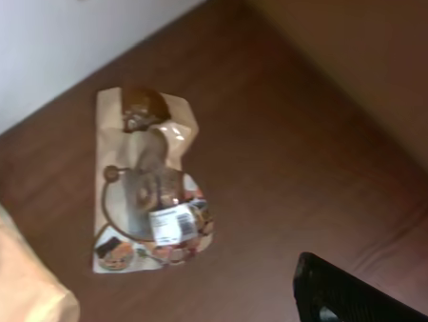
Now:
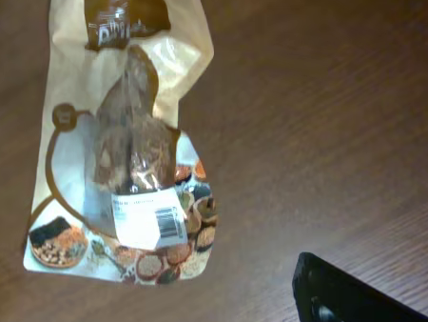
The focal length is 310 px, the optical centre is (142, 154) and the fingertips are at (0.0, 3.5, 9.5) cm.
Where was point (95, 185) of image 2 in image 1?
[136, 211]
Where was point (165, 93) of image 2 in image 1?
[173, 152]
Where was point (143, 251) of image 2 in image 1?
[172, 246]
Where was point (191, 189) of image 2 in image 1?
[195, 204]
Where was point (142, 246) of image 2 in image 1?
[171, 242]
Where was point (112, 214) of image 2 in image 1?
[150, 226]
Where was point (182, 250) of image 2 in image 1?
[195, 240]
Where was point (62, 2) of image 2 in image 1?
[106, 107]
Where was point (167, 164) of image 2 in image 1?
[180, 191]
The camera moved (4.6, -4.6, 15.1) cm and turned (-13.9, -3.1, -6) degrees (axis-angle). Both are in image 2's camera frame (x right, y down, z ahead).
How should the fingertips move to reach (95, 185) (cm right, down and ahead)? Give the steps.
In image 1: (136, 211)
Lens distortion: small
Without the rotation = (136, 211) rotated by (13.9, 3.1, 6) degrees = (151, 135)
Disparity in x = 151 − 95 = 56 px
Pixels from centre = 151 − 142 = 9 px
Depth = (focal length × move right − pixels from centre × move ahead) ÷ disparity = (310 × 4.6 − 9 × 15.1) ÷ 56 = (1426 − 135.9) ÷ 56 = 1290.1 ÷ 56 = 23.0 cm
Right of the camera = (x − centre x) × depth ÷ focal length = (95 − 142) × 23.0 ÷ 310 = -3.5 cm
Down from the camera = (y − centre y) × depth ÷ focal length = (185 − 154) × 23.0 ÷ 310 = 2.3 cm
Offset = (right, down, depth) − fingertips = (-3.5, 2.3, 23.0) − (0.0, 3.5, 9.5) = (-3.5, -1.2, 13.5) cm
Between the fingers? no
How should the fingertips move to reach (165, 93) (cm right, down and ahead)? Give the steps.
In image 1: (173, 152)
Lens distortion: small
Without the rotation = (173, 152) rotated by (13.9, 3.1, 6) degrees = (195, 79)
Disparity in x = 195 − 165 = 30 px
Pixels from centre = 195 − 142 = 53 px
Depth = (focal length × move right − pixels from centre × move ahead) ÷ disparity = (310 × 4.6 − 53 × 15.1) ÷ 30 = (1426 − 800.3) ÷ 30 = 625.7 ÷ 30 = 20.9 cm
Right of the camera = (x − centre x) × depth ÷ focal length = (165 − 142) × 20.9 ÷ 310 = 1.6 cm
Down from the camera = (y − centre y) × depth ÷ focal length = (93 − 154) × 20.9 ÷ 310 = -4.1 cm
Offset = (right, down, depth) − fingertips = (1.6, -4.1, 20.9) − (0.0, 3.5, 9.5) = (1.6, -7.6, 11.4) cm
Between the fingers? no
